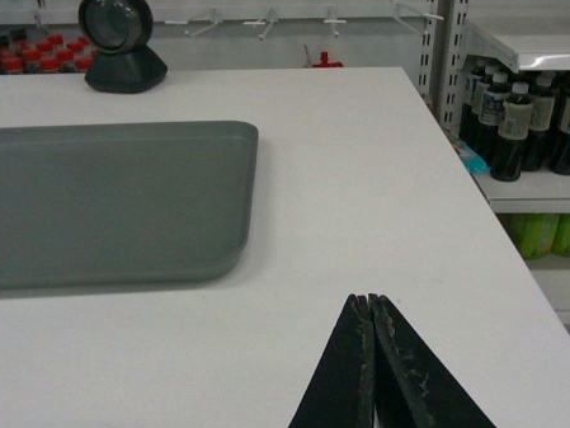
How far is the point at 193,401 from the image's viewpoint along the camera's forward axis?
277 mm

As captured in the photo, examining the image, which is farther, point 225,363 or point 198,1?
point 198,1

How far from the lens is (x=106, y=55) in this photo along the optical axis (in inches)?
27.25

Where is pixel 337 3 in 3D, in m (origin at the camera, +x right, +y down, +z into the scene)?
(0.119, -0.485, 1.151)

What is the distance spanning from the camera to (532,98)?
1.032 metres

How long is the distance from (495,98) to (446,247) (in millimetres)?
798

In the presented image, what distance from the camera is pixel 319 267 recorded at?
1.208 feet

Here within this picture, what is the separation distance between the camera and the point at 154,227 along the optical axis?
412mm

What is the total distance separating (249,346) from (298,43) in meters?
1.024

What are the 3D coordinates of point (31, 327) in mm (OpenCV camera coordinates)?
(-159, 71, 332)

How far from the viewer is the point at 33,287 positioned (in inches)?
14.09

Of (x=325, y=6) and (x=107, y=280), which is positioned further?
(x=325, y=6)

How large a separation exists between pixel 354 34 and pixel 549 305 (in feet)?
3.266

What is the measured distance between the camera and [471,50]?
3.713ft

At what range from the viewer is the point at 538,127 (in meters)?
1.067

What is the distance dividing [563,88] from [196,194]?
0.927 metres

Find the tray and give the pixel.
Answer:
[65, 200]

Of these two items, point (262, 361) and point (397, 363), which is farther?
point (262, 361)
